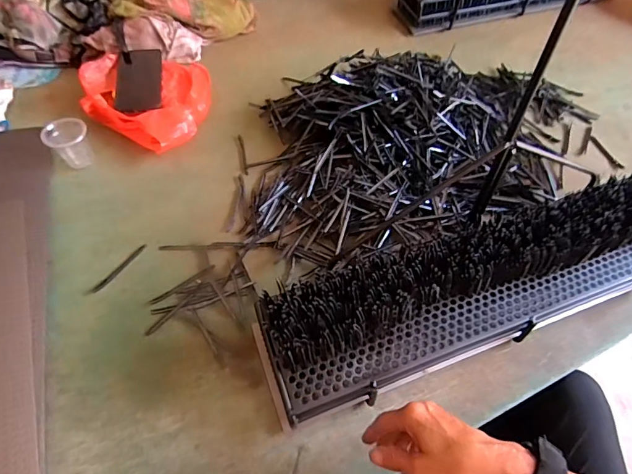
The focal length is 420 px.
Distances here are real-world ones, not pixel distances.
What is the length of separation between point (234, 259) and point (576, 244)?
1.493 feet

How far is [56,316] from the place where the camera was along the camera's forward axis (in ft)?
1.91

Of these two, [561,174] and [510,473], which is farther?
[561,174]

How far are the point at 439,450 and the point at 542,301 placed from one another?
0.26 meters

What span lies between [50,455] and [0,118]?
0.61 metres

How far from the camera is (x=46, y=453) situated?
1.602 ft

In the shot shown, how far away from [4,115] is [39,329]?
463mm

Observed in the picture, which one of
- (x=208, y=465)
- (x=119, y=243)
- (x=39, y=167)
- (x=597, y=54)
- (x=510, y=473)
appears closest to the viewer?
(x=510, y=473)

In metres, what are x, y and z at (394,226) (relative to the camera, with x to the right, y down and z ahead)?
(0.121, -0.015, 0.638)

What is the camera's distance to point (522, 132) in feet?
2.51

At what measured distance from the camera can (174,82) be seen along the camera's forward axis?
798 mm

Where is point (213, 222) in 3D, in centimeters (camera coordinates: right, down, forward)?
(-15.8, -2.3, 67.9)

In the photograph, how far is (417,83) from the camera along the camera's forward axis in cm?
70.4

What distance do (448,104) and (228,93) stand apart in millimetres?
421

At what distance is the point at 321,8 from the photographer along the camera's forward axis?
1030 millimetres

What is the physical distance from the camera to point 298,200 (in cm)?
69.0

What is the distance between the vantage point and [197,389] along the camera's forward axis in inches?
20.90

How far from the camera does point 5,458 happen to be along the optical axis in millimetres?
475

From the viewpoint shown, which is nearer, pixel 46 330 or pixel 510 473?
pixel 510 473

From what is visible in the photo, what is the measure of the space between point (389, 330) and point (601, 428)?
0.35 m

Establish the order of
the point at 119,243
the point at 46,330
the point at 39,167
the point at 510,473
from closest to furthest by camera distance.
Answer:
the point at 510,473, the point at 46,330, the point at 119,243, the point at 39,167

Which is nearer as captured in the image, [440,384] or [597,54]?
[440,384]

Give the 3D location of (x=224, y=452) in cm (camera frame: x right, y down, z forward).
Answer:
(-10.2, 24.2, 48.6)
